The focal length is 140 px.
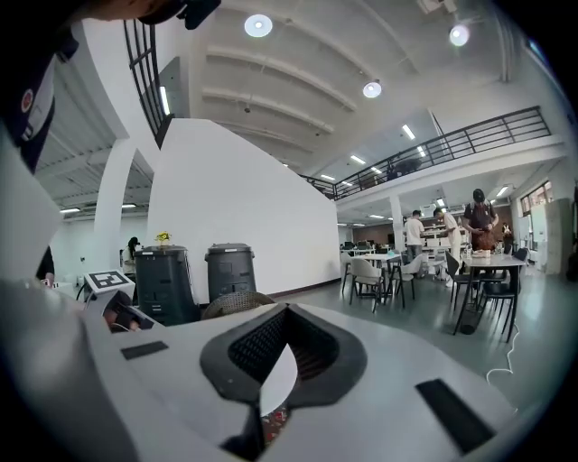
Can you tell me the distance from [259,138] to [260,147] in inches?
20.54

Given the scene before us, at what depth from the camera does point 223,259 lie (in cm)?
139.6

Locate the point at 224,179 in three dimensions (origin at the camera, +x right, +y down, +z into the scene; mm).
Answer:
(-1080, -948, 2048)

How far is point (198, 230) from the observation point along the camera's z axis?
71.37 inches

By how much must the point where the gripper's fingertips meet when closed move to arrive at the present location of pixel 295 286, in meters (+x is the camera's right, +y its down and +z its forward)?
(0.132, 0.931, 2.451)

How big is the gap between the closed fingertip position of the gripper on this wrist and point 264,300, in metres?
0.967

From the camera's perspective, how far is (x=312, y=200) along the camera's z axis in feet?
9.639

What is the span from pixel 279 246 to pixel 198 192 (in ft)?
5.349

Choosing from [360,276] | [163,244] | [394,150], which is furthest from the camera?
[394,150]

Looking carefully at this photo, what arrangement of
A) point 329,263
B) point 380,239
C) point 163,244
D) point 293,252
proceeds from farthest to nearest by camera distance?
point 380,239, point 329,263, point 293,252, point 163,244

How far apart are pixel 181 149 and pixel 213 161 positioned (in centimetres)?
63.4

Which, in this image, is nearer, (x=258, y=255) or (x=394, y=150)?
(x=258, y=255)

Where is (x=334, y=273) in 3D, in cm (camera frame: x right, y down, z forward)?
(107.3, 90.1, 308.5)

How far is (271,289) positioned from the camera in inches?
90.85

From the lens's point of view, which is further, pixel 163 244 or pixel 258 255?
pixel 258 255

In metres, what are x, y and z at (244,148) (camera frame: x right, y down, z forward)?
(-0.855, -1.666, 2.260)

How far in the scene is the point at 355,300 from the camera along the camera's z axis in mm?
2031

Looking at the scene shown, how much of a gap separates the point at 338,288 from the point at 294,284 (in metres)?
0.964

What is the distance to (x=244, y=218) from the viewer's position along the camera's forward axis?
7.116ft

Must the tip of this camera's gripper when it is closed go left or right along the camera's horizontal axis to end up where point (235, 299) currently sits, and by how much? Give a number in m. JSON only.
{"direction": "left", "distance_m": 0.386}

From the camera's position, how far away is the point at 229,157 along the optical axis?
6.922 ft

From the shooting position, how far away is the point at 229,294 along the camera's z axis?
0.898m

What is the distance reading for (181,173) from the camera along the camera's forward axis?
67.45 inches

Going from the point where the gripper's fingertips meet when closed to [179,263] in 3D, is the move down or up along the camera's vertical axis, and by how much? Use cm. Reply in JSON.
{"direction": "down", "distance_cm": 24.7}

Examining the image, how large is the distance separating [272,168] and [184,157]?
1.591 metres

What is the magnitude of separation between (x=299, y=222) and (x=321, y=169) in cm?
496.9
